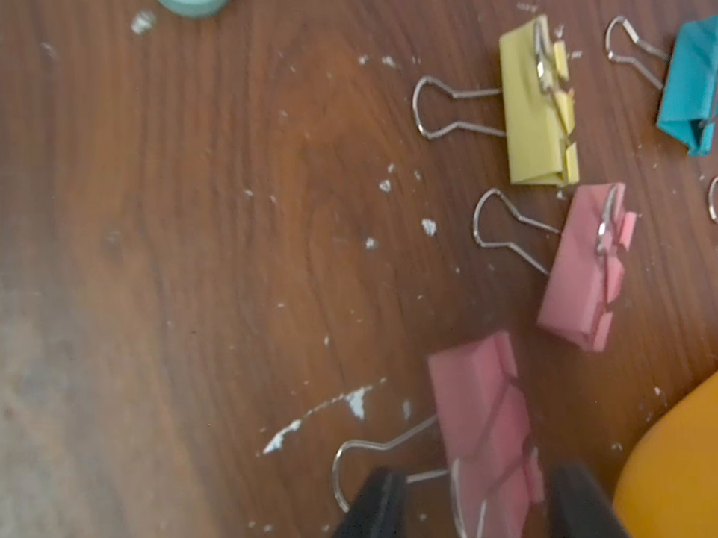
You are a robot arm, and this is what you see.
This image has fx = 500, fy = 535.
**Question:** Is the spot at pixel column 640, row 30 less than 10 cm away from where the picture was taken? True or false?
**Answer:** false

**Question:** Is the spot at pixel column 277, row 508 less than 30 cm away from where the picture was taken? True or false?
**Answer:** true

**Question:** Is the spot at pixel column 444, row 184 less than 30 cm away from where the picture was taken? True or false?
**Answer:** true

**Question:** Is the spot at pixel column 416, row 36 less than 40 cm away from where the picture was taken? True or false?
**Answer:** true

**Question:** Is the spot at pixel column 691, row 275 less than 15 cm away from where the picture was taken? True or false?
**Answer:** false

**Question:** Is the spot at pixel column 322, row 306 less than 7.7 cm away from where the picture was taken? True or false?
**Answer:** false

